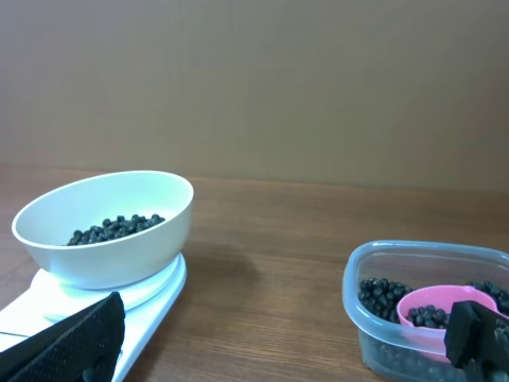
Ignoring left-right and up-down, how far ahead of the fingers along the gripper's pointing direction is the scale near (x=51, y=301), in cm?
17.5 centimetres ahead.

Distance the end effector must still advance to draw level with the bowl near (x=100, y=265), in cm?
Approximately 16.7 centimetres.

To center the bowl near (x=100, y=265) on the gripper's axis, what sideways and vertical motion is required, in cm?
In the tool frame, pointing the fingers straight at the bowl near (x=100, y=265) calls for a shift of 16.5 centimetres left and 11.0 centimetres down.

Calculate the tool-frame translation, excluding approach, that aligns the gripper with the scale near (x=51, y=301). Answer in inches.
It's 8.9 inches left and 6.2 inches down in the gripper's frame.

